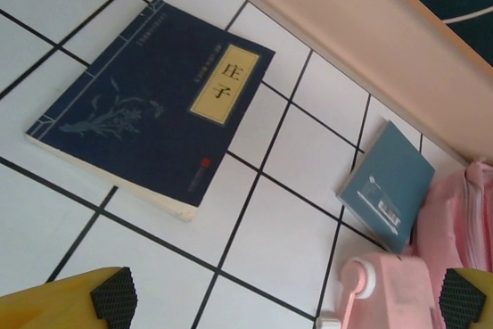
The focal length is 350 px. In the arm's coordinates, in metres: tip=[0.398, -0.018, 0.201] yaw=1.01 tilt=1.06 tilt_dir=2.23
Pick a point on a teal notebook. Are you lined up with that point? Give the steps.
Teal notebook: pixel (387, 185)
Where the gripper would land if it went straight down: (136, 322)
Gap right in the picture ≈ 0.243 m
Gap up in the picture ≈ 0.150 m
Picture right, in the arm's axes = (cos(yaw), sin(yaw)) = (cos(1.01), sin(1.01)) = (0.532, 0.847)
Picture up, in the arm's axes = (-sin(yaw), cos(yaw)) = (-0.847, 0.532)
Move = gap right × picture right + gap up × picture up = 0.243 × (0.532, 0.847) + 0.150 × (-0.847, 0.532) = (0.002, 0.286) m
Goal = tip + move = (0.398, -0.018) + (0.002, 0.286) = (0.400, 0.268) m
Length of the move = √(0.002² + 0.286²) = 0.286 m
Lined up (within 0.02 m)? 0.286 ≥ 0.02, so no
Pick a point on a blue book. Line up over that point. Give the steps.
Blue book: pixel (151, 105)
Where the gripper would land if it went straight down: (136, 322)
Gap right in the picture ≈ -0.024 m, after correcting for the viewing angle (in raw pixels, the point is right of the landing spot)
Gap up in the picture ≈ 0.159 m
Picture right, in the arm's axes = (cos(yaw), sin(yaw)) = (cos(1.01), sin(1.01)) = (0.532, 0.847)
Picture up, in the arm's axes = (-sin(yaw), cos(yaw)) = (-0.847, 0.532)
Move = gap right × picture right + gap up × picture up = -0.024 × (0.532, 0.847) + 0.159 × (-0.847, 0.532) = (-0.147, 0.064) m
Goal = tip + move = (0.398, -0.018) + (-0.147, 0.064) = (0.251, 0.046) m
Length of the move = √((-0.147)² + 0.064²) = 0.160 m
Lined up to begin with (within 0.02 m)? 0.160 ≥ 0.02, so no
